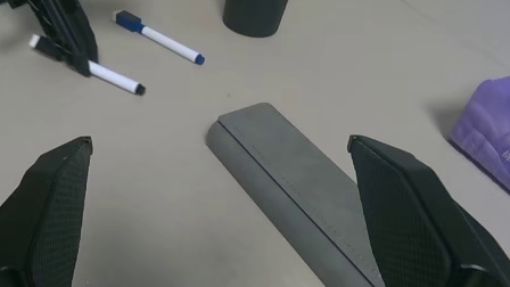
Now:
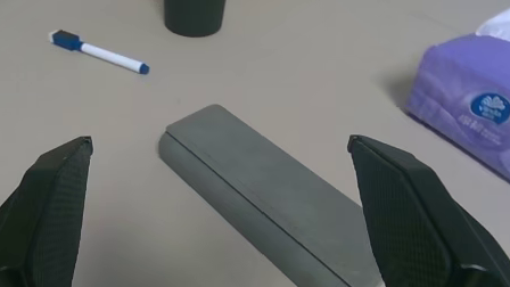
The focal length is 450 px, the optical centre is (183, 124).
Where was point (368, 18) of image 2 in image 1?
[422, 44]
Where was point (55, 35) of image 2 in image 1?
[118, 15]
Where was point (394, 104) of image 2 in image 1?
[438, 131]
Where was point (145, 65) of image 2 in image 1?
[200, 56]
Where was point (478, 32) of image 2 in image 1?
out of view
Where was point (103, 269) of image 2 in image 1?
[145, 237]
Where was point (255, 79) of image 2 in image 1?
[305, 86]
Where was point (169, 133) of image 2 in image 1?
[220, 123]
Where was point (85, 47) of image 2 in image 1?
[146, 30]
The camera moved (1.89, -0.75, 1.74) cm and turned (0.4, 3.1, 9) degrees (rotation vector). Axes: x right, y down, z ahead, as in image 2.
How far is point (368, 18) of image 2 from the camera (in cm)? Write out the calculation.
Match in image 1: (422, 44)
Lens distortion: small
Corrected for the turn = (422, 44) rotated by (-0.4, -3.1, -9) degrees = (377, 16)
Parallax in x = 377 − 368 = 9 px, too small to triangulate
Depth by eye ≈ 52.5 cm
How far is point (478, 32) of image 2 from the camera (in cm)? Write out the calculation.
Match in image 1: out of view, so can't triangulate
Depth by eye ≈ 35.2 cm
